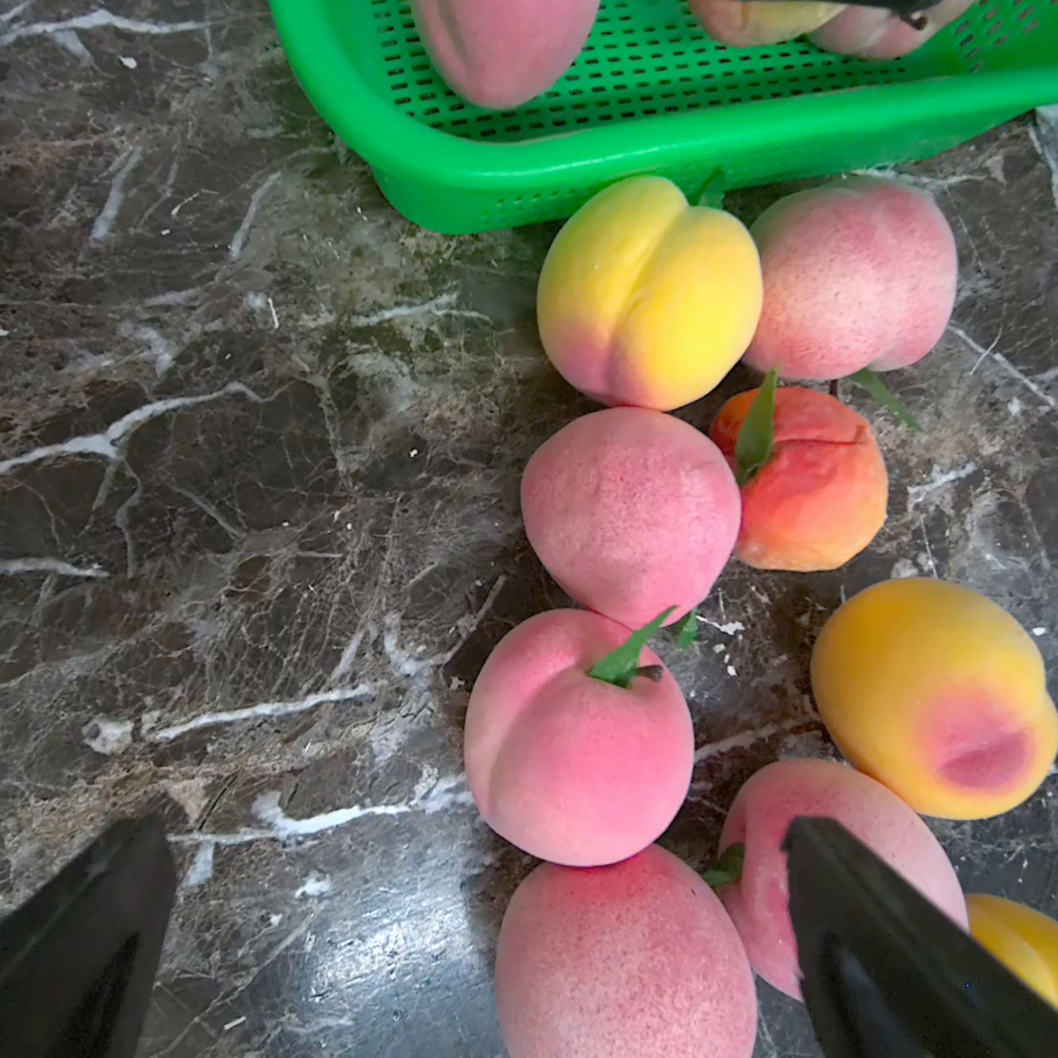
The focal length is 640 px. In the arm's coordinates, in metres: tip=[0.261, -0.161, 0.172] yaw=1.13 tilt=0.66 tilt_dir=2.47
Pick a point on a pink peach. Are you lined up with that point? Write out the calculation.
Pink peach: at (623, 976)
Going straight down, the gripper lands at: (401, 694)
Gap right in the picture ≈ 0.062 m
Gap up in the picture ≈ -0.069 m
Picture right, in the arm's axes = (cos(yaw), sin(yaw)) = (cos(1.13), sin(1.13)) = (0.427, 0.904)
Picture up, in the arm's axes = (-sin(yaw), cos(yaw)) = (-0.904, 0.427)
Move = gap right × picture right + gap up × picture up = 0.062 × (0.427, 0.904) + (-0.069) × (-0.904, 0.427) = (0.089, 0.027) m
Goal = tip + move = (0.261, -0.161) + (0.089, 0.027) = (0.350, -0.134) m
Distance to move = √(0.089² + 0.027²) = 0.093 m
Lined up (within 0.02 m)? 0.093 ≥ 0.02, so no
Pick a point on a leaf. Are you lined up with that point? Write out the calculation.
Leaf: at (756, 429)
Going straight down, the gripper lands at: (401, 694)
Gap right in the picture ≈ 0.127 m
Gap up in the picture ≈ 0.093 m
Picture right, in the arm's axes = (cos(yaw), sin(yaw)) = (cos(1.13), sin(1.13)) = (0.427, 0.904)
Picture up, in the arm's axes = (-sin(yaw), cos(yaw)) = (-0.904, 0.427)
Move = gap right × picture right + gap up × picture up = 0.127 × (0.427, 0.904) + 0.093 × (-0.904, 0.427) = (-0.030, 0.155) m
Goal = tip + move = (0.261, -0.161) + (-0.030, 0.155) = (0.231, -0.006) m
Distance to move = √((-0.030)² + 0.155²) = 0.158 m
Lined up (within 0.02 m)? 0.158 ≥ 0.02, so no
